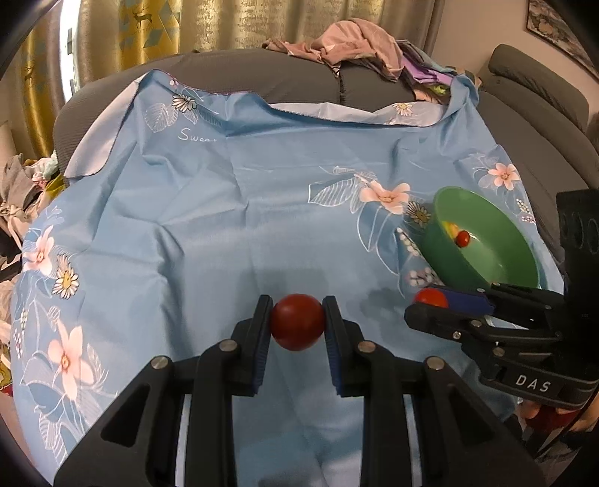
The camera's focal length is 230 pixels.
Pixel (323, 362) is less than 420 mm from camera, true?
yes
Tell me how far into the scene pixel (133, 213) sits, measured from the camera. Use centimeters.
Depth: 26.1 cm.
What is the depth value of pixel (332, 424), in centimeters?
Estimated at 14.9 cm.
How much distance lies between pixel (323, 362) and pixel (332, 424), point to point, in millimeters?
Best guess: 60 mm.
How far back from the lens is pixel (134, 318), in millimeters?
The camera is 173 mm from pixel (134, 318).
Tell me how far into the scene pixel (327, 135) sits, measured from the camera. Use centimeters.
Close to 48.4 cm.
